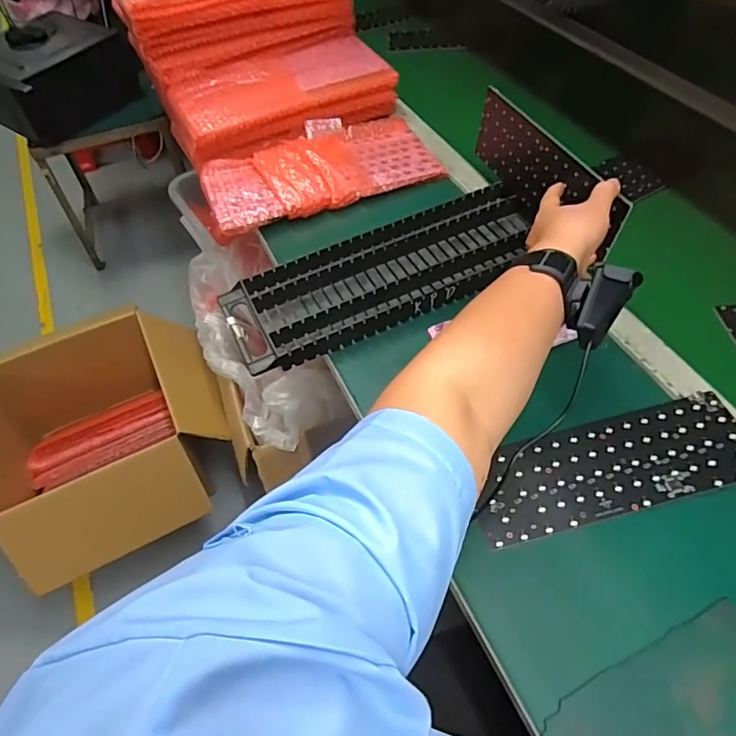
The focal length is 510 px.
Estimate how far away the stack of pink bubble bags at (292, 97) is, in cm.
84.2
